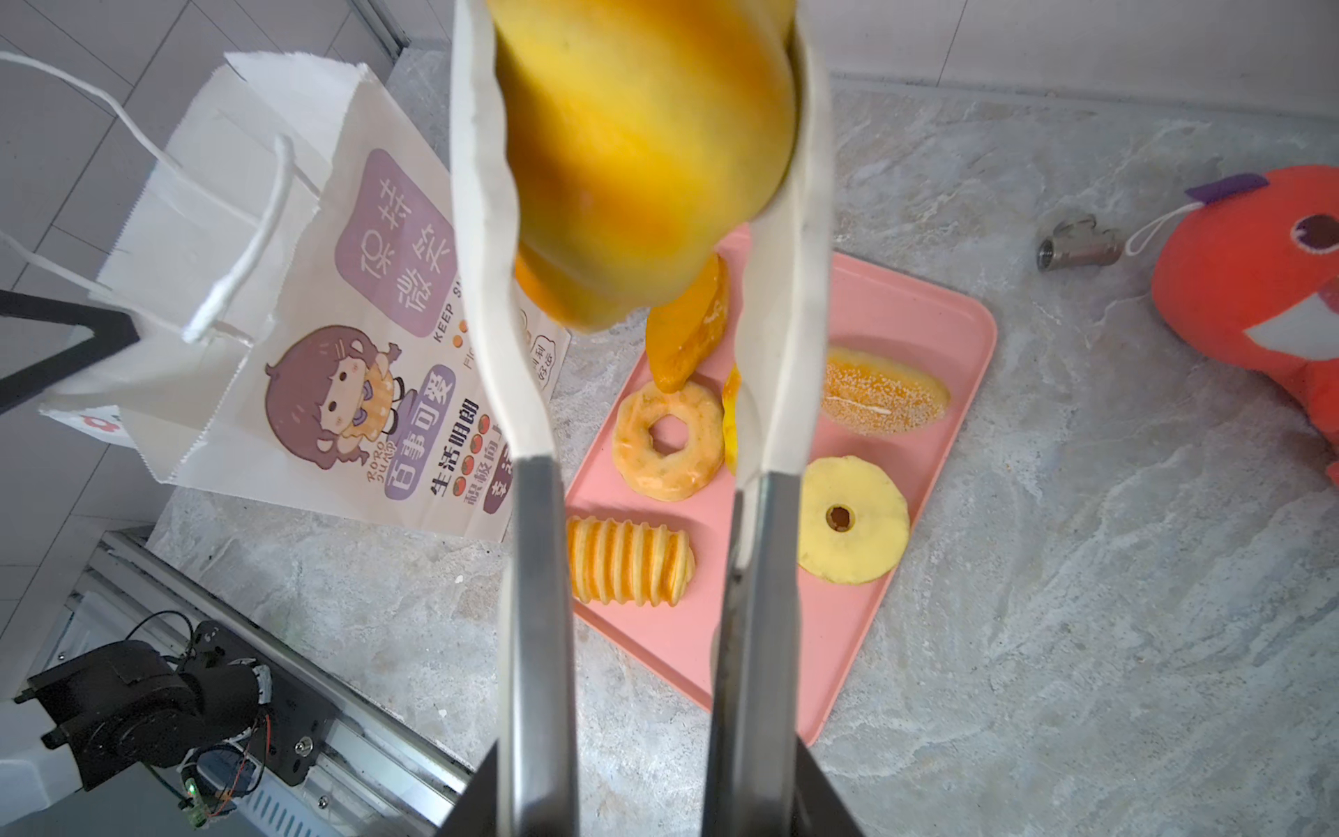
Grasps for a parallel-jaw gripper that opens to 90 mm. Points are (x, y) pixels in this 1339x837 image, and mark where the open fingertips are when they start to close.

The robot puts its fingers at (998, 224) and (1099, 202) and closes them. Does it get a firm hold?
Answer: No

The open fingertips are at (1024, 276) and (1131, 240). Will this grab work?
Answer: Yes

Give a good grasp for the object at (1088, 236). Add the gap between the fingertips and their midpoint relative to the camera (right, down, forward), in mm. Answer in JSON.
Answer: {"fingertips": [[1025, 242], [1131, 259]], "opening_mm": 73, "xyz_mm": [355, -155, 386]}

